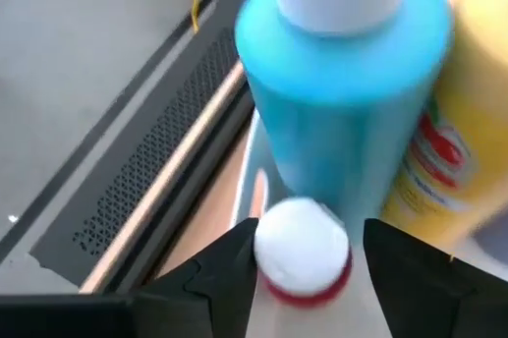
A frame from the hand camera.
**How wide does the white cap located at 300,240 measure in metres? Number only.**
0.028

